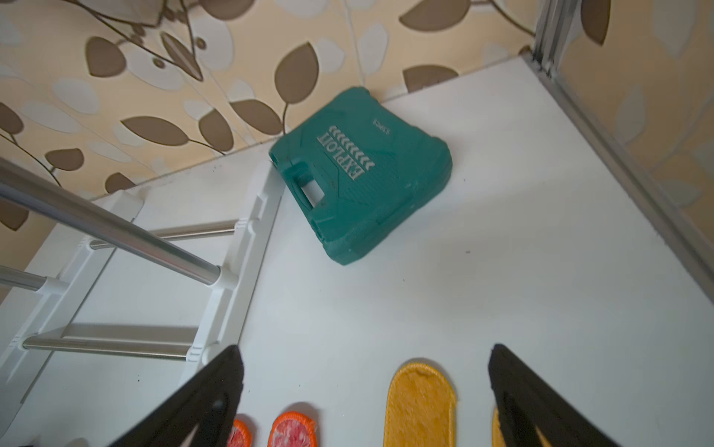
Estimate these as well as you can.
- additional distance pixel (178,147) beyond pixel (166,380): 213 mm
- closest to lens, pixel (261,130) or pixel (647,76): Pixel (647,76)
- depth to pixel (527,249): 265 mm
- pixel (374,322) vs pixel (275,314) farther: Pixel (275,314)
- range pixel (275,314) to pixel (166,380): 166 mm
